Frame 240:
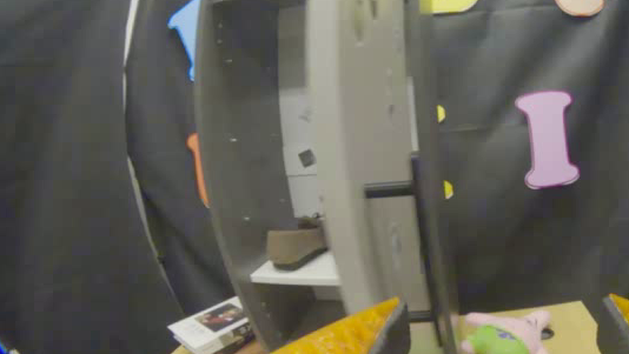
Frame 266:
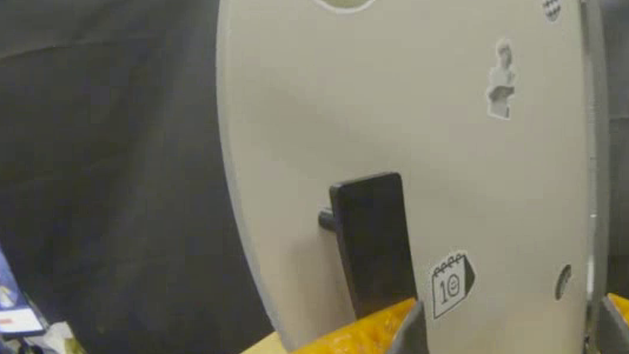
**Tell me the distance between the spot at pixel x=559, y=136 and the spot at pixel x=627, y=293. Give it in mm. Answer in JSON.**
{"value_mm": 894}

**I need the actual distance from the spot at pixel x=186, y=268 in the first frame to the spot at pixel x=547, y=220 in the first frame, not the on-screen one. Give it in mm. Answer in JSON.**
{"value_mm": 1218}

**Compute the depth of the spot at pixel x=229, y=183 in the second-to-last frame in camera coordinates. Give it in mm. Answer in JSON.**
{"value_mm": 714}

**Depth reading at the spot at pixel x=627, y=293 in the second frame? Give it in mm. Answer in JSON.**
{"value_mm": 774}

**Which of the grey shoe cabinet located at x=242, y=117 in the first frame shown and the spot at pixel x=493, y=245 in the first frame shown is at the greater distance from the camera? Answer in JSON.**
{"value": "spot at pixel x=493, y=245 in the first frame shown"}

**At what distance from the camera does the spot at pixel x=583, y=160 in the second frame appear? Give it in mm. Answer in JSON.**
{"value_mm": 333}

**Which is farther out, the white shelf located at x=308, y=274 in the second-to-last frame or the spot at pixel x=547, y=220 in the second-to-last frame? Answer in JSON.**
{"value": "spot at pixel x=547, y=220 in the second-to-last frame"}

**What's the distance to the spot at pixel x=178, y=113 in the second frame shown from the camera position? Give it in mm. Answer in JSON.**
{"value_mm": 1307}

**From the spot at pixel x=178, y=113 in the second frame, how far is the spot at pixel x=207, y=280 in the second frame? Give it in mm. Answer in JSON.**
{"value_mm": 641}

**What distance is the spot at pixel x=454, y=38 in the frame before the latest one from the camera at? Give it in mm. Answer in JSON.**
{"value_mm": 1015}

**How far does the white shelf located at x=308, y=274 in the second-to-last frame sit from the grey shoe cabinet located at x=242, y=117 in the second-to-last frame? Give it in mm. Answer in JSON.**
{"value_mm": 359}

